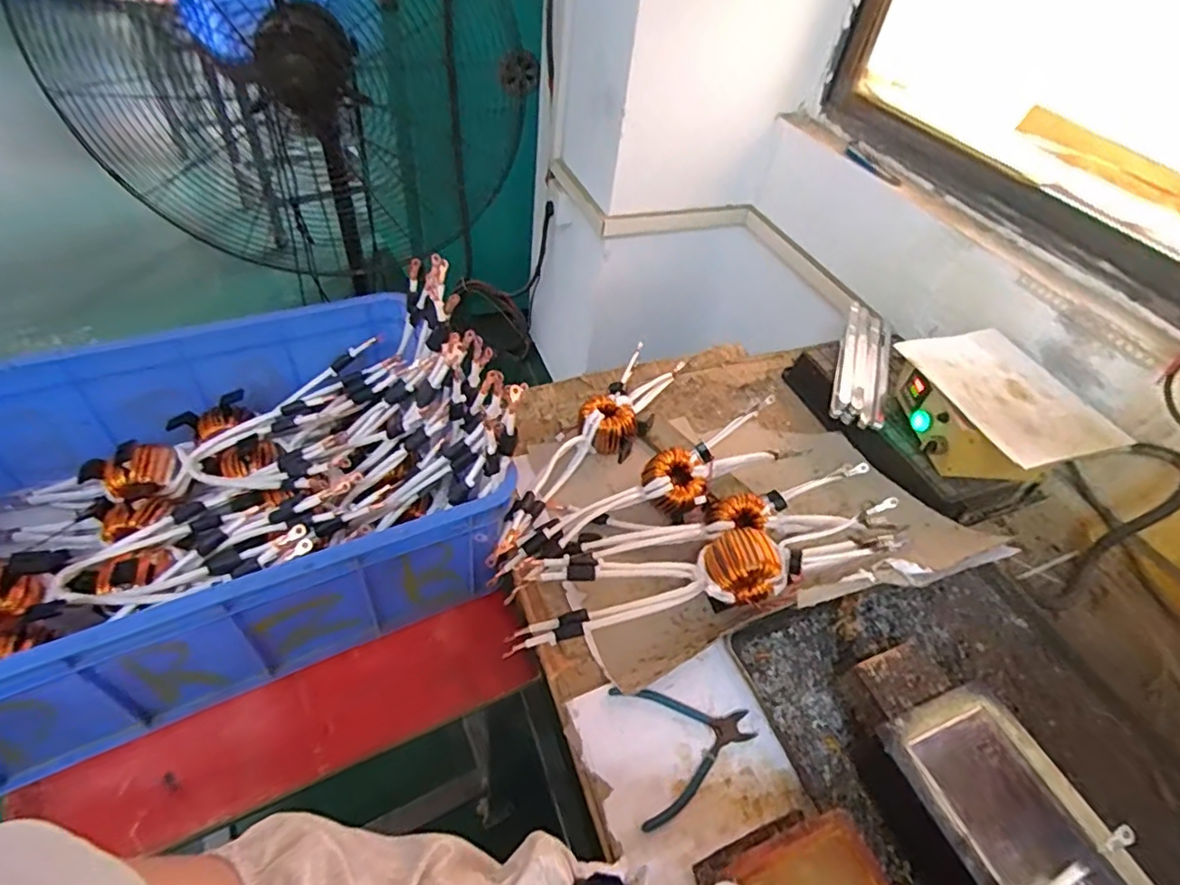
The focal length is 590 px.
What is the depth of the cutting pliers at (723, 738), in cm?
58.5
